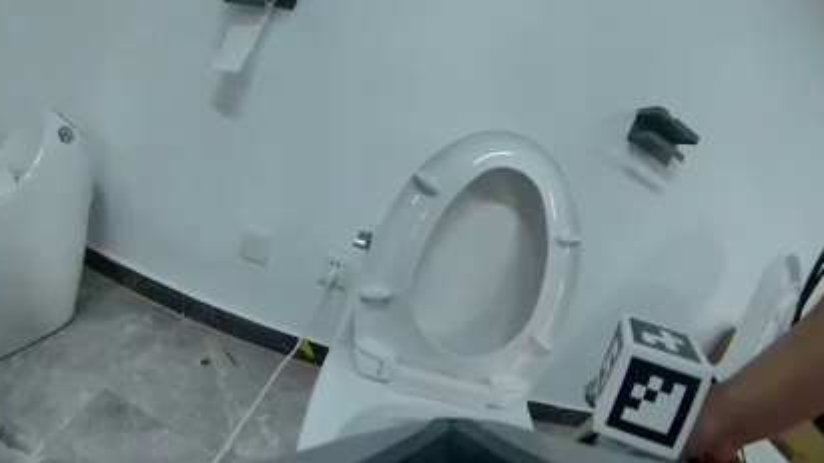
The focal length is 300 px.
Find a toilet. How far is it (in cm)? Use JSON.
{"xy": [460, 303], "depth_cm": 54.0}
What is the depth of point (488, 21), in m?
0.635
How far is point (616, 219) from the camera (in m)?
0.844
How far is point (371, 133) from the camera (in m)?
0.716
